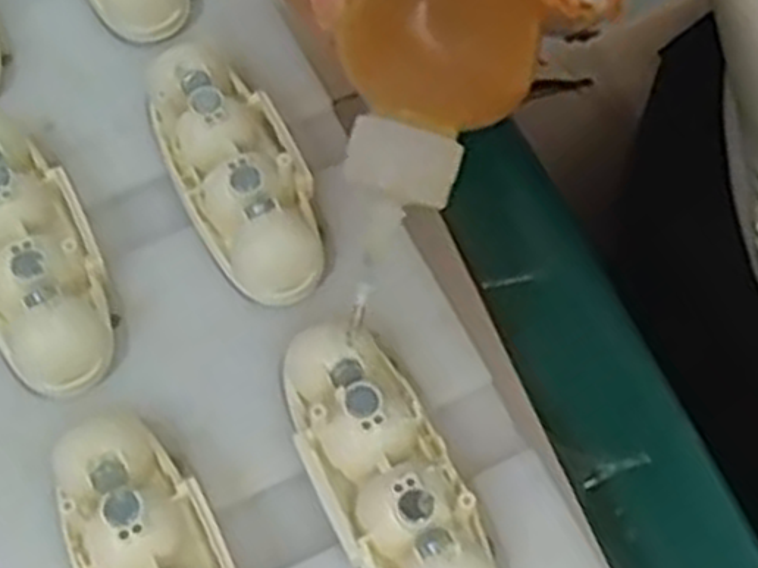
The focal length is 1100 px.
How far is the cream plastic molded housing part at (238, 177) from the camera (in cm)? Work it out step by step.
Edges: (174, 46), (302, 301)
True span ≈ 6.0 cm
Span in the image = √((302 - 174)² + (301 - 46)²) = 285 px
Distance = focal length × true span / span in the image = 1100 × 6.0 / 285 = 23.2 cm
